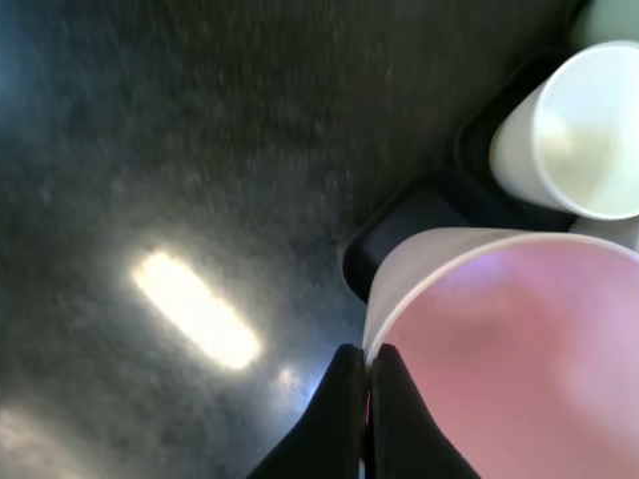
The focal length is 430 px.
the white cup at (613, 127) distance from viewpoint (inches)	8.1
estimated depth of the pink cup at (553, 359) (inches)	5.5
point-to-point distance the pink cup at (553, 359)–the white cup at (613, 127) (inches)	5.3
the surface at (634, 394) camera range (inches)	4.4
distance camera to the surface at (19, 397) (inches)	10.8
